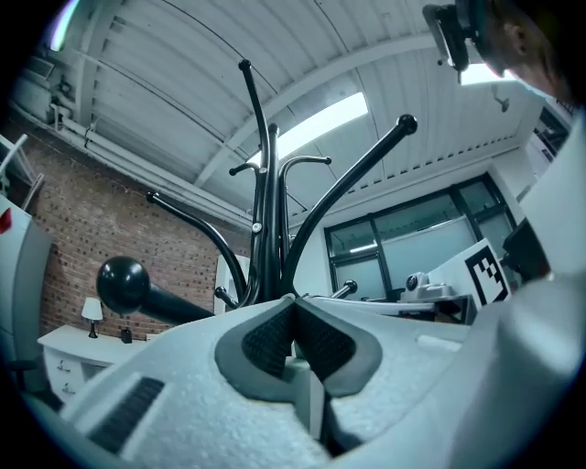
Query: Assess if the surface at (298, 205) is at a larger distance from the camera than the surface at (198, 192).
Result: yes
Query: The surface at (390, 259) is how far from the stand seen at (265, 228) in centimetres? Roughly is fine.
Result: 252 cm
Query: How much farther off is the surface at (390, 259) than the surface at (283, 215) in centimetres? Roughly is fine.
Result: 181 cm
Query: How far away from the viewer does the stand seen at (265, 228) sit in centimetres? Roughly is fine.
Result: 15 cm
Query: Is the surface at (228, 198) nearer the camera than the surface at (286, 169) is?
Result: no
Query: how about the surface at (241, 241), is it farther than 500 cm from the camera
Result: no
